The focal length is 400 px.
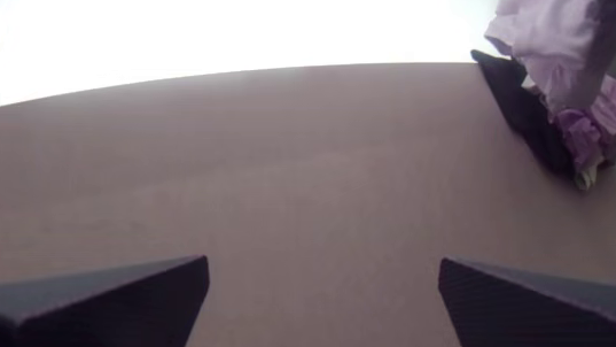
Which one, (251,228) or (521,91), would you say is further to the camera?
(521,91)

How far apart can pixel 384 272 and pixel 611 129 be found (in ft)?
1.603

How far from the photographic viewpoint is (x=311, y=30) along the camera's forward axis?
0.574 m

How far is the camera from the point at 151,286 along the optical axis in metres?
0.078

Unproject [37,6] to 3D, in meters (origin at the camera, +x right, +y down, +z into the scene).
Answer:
(-0.314, -0.189, 0.347)

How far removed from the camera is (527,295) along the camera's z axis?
0.213ft

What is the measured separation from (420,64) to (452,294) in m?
0.503

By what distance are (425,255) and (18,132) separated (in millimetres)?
411

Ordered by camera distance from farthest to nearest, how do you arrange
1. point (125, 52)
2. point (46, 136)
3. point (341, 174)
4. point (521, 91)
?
point (521, 91)
point (125, 52)
point (341, 174)
point (46, 136)

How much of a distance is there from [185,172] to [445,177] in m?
0.289

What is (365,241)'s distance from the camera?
1.189 feet

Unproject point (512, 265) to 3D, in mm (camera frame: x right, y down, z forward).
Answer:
(237, 109, 410)

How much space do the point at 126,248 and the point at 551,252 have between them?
1.621ft

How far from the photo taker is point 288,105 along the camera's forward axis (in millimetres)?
419

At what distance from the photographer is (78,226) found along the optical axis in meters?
0.279

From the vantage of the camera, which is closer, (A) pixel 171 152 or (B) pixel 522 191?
(A) pixel 171 152

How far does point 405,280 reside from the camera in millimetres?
355

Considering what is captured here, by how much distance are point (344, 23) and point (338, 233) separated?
1.144 ft

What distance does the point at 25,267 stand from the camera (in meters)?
0.245

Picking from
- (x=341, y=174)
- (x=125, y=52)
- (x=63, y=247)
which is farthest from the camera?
(x=125, y=52)

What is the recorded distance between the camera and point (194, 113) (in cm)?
37.3

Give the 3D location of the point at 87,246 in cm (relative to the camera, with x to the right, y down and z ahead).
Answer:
(-17.4, 5.8, 27.4)

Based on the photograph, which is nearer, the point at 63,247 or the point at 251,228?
the point at 63,247
